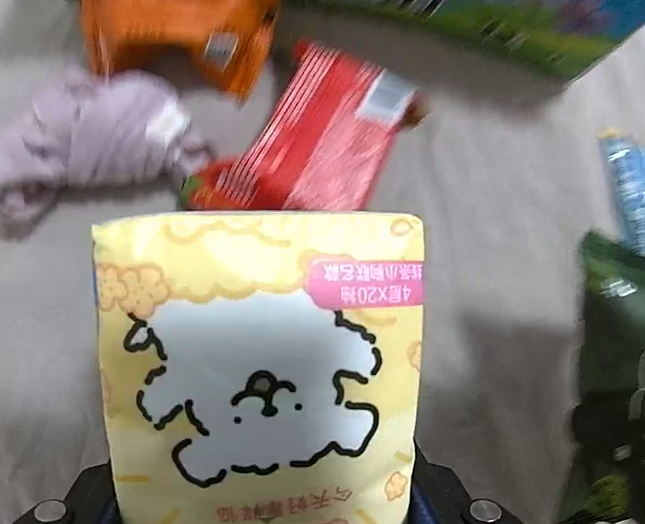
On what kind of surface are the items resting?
The items are resting on a light grey surface that appears to be covered with fabric.
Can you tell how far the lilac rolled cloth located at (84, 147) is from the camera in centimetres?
14.0 cm.
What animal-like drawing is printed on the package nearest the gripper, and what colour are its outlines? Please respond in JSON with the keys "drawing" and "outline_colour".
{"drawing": "white cartoon dog", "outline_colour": "black"}
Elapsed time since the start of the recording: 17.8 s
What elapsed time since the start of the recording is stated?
The stated elapsed time is 17.8 seconds.
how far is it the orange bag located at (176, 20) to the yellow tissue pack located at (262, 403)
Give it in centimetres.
14.2 cm.
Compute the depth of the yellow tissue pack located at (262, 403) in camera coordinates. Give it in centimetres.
7.5 cm.
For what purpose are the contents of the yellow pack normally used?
The yellow pack appears to hold paper tissues, which are normally used for wiping the face, the hands or small spills.
